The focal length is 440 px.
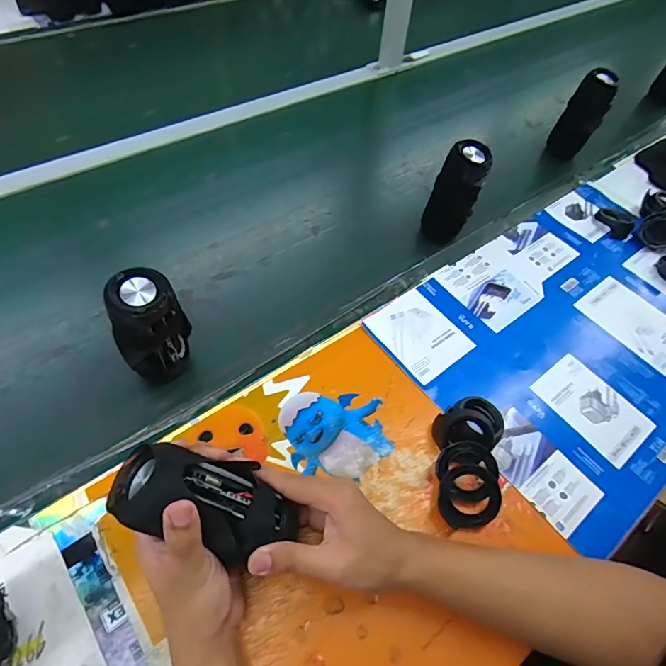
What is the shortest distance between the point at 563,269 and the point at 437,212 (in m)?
0.22

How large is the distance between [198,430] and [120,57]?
1.10 m

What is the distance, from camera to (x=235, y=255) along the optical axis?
2.185 feet

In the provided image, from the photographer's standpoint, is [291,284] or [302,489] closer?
[302,489]

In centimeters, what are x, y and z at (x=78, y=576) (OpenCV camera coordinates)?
(-23.5, 22.5, 40.6)

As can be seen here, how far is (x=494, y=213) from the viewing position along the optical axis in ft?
3.71

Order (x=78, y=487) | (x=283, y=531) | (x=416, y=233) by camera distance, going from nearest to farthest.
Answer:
(x=283, y=531), (x=78, y=487), (x=416, y=233)

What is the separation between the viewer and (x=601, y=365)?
58.6 cm

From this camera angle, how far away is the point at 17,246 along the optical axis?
2.052ft

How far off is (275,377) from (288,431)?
0.234ft

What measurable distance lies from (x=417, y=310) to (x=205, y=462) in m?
0.37

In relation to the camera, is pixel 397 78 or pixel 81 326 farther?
pixel 397 78

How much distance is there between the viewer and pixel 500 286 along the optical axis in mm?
654

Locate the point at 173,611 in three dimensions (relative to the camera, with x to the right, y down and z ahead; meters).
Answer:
(-0.121, 0.213, 0.336)

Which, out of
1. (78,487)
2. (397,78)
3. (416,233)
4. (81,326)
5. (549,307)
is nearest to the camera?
(78,487)

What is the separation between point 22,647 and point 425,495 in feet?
1.27

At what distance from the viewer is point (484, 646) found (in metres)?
0.39

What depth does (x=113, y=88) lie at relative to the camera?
3.709ft

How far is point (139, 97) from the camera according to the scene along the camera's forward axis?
3.908ft

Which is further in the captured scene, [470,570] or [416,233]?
[416,233]

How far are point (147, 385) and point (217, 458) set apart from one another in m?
0.20

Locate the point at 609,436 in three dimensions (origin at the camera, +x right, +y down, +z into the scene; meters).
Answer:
(0.331, 0.124, 0.526)

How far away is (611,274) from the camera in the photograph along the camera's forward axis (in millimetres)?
684
